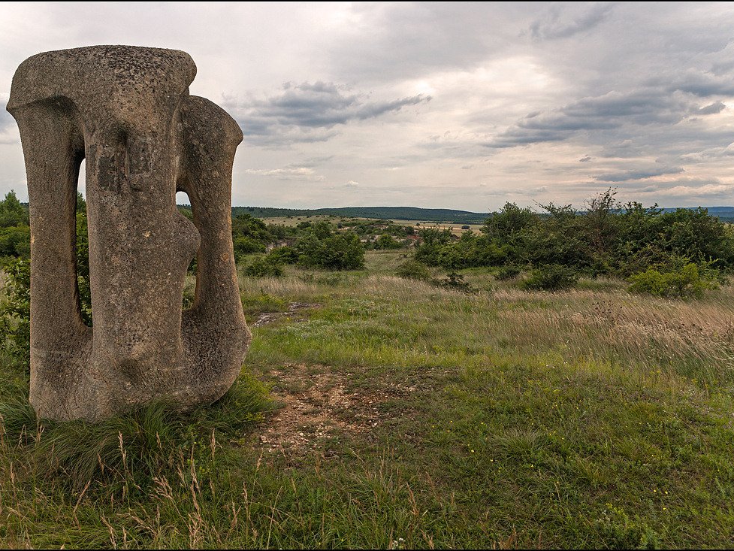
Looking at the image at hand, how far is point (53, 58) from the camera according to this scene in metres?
4.21

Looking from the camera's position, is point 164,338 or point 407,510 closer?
point 407,510

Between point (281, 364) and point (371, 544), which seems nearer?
point (371, 544)

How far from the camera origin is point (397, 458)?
413 centimetres

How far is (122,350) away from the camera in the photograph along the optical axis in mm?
3979

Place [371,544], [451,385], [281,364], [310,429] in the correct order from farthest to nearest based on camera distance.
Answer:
1. [281,364]
2. [451,385]
3. [310,429]
4. [371,544]

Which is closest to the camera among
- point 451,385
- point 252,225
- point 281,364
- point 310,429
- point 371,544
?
point 371,544

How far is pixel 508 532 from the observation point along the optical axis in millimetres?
3204

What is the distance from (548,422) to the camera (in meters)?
4.67

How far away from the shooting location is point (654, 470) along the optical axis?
12.5 feet

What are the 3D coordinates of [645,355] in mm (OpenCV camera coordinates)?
(4425, 1281, 7283)

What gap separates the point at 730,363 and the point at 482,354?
10.8 ft

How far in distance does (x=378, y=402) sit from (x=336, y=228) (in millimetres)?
51474

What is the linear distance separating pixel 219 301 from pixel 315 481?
229 cm

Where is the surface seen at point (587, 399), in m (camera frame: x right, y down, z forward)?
(2.46, 1.39, 5.11)

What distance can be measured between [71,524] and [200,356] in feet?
6.39

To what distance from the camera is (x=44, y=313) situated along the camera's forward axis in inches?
178

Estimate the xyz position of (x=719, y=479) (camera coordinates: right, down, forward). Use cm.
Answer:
(279, 162, 364)

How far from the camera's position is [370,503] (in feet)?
11.4

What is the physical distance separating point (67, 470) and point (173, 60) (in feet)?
12.3

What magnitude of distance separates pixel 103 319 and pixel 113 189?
3.85 ft

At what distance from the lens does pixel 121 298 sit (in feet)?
12.9

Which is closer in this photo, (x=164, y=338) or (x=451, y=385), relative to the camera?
(x=164, y=338)
